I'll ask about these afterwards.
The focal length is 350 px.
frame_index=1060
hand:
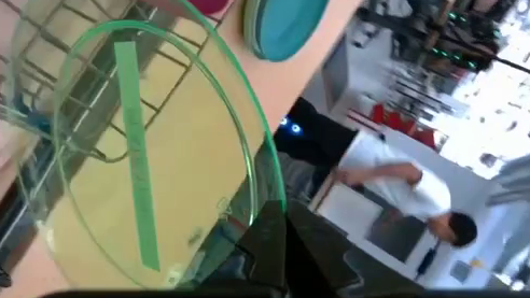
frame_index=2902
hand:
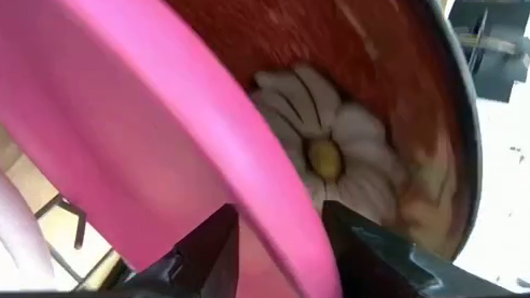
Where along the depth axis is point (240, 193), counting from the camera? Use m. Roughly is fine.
Approximately 0.07 meters
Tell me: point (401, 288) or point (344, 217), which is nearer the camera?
Point (401, 288)
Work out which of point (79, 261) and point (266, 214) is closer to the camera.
Point (266, 214)
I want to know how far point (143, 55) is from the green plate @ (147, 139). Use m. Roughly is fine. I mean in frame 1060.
Approximately 0.03 meters
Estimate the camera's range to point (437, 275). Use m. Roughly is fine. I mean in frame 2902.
Approximately 0.06 meters
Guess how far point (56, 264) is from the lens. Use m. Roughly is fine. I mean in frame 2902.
Approximately 0.24 meters
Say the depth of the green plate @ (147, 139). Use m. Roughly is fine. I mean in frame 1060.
Approximately 0.14 meters
